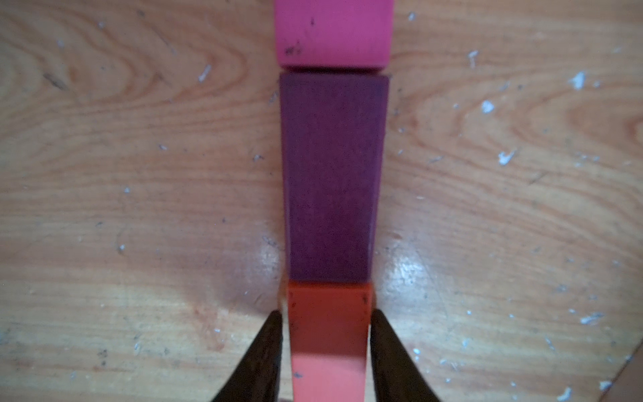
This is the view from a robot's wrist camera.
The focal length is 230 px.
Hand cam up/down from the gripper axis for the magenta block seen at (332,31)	Up
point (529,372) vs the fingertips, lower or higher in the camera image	Lower
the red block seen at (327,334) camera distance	8.0 cm
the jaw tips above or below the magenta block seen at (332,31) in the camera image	Below
